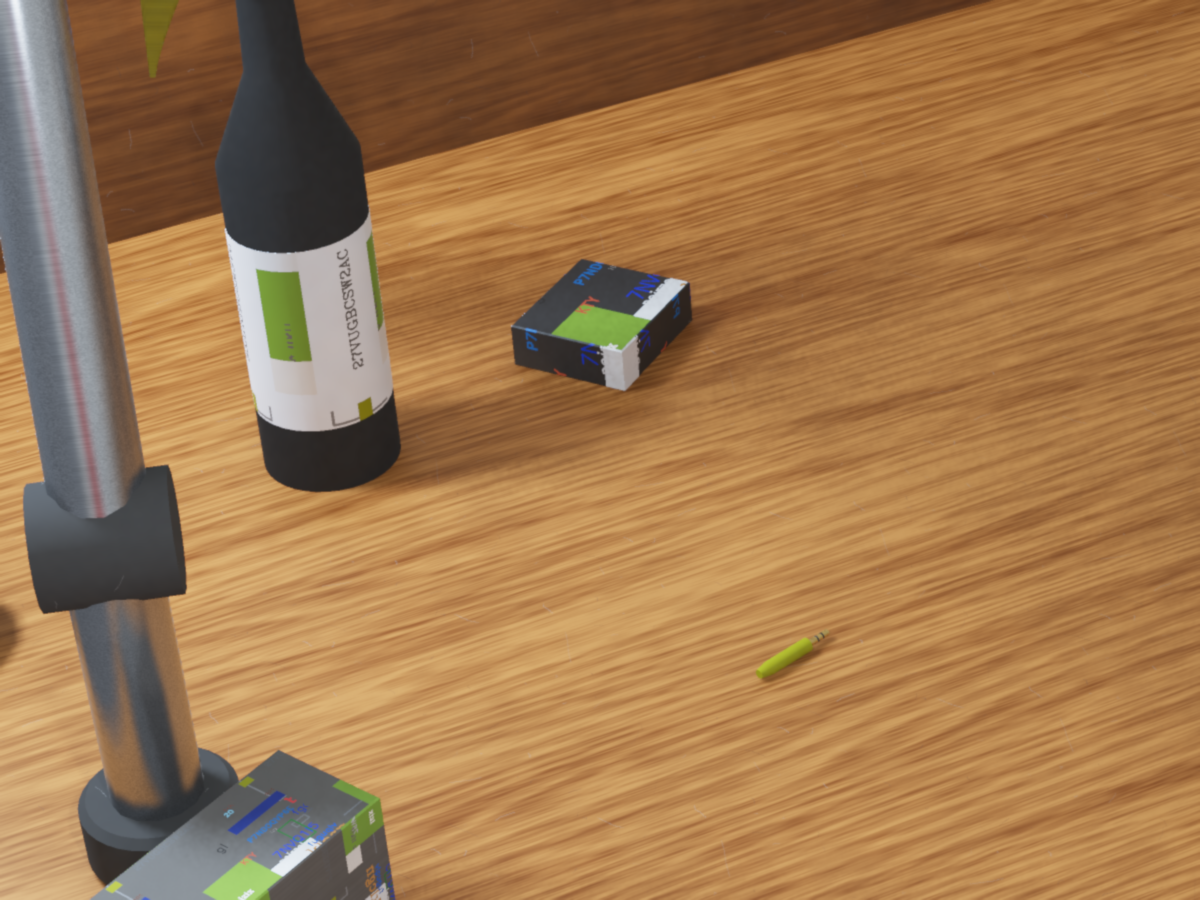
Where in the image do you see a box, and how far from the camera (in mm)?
(602, 324), 1711 mm

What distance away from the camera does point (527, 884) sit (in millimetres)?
1367

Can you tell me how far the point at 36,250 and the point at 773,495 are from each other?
49.9 centimetres

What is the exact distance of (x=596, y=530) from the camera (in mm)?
1592

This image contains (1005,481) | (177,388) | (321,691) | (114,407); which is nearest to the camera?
(114,407)

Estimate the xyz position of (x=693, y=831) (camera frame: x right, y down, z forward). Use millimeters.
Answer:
(43, 175, 1389)

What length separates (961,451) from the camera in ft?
5.338

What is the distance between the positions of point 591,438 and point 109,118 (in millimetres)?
484

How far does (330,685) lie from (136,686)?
0.186 metres

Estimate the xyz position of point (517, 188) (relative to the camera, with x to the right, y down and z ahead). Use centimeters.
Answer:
(-5.2, -16.5, 190.6)

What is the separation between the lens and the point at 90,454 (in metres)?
1.272

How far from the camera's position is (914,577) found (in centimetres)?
153.7

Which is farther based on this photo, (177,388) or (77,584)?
(177,388)

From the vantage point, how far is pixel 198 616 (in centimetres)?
155.5

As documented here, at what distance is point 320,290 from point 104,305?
0.319 metres

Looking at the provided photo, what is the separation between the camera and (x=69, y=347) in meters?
1.255

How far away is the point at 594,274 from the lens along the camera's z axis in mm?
1758

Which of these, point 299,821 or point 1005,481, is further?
point 1005,481
